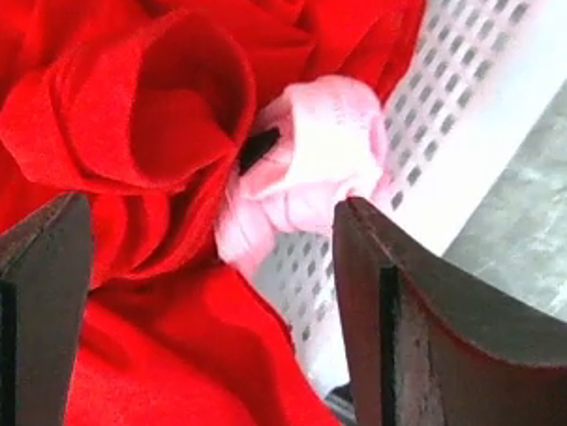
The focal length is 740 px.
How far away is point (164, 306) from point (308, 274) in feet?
0.179

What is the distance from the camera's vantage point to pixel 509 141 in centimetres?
22.7

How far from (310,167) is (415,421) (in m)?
0.138

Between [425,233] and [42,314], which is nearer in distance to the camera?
[42,314]

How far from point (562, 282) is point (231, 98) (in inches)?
8.31

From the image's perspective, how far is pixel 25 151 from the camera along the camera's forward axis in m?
0.191

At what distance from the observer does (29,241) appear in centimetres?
10.9

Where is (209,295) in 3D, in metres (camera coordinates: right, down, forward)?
(-0.027, 0.029, 0.267)

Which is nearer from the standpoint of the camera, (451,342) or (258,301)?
(451,342)

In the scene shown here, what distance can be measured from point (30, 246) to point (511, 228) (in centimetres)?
28.1

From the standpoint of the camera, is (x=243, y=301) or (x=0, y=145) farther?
(x=243, y=301)

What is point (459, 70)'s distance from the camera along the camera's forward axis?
247 millimetres

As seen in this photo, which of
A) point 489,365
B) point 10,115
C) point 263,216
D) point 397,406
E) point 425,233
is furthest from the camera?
point 263,216

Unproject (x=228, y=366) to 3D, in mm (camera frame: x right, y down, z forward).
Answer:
(-19, 52, 261)

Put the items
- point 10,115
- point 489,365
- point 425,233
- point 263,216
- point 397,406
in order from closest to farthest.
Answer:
point 489,365
point 397,406
point 10,115
point 425,233
point 263,216

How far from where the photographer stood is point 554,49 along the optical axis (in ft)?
0.709

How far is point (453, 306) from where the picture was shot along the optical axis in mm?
91

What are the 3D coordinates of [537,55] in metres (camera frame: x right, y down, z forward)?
(0.075, -0.047, 0.218)

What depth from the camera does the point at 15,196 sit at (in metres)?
0.218

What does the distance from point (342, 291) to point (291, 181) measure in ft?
0.301

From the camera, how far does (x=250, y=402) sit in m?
0.261

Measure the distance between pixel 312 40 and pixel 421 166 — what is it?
2.16 inches

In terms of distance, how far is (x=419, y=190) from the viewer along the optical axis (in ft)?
0.781
